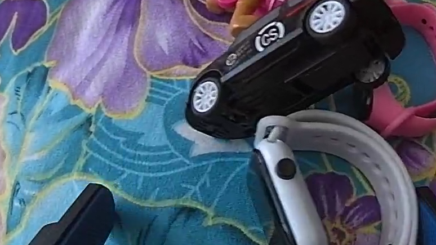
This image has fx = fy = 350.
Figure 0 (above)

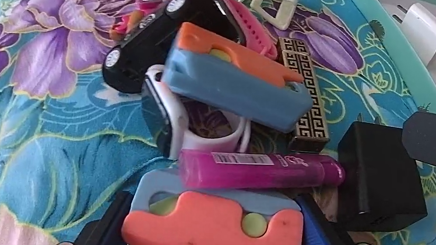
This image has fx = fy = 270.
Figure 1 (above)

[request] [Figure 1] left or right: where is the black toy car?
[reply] Left.
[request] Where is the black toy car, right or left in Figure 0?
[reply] Right.
